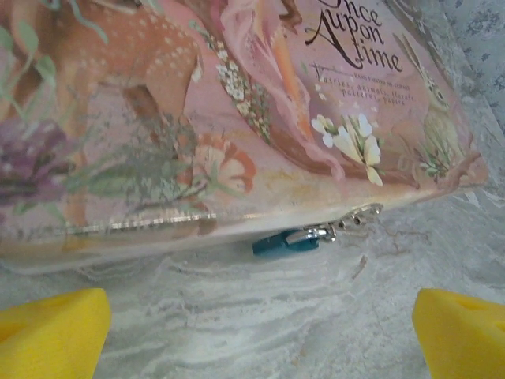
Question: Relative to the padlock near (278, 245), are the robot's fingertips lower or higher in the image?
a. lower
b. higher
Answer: a

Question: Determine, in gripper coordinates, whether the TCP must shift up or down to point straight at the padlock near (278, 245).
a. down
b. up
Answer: a

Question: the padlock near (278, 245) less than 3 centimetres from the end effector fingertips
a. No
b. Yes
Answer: a

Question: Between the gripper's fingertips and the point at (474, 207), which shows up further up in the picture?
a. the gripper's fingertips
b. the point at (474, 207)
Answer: b

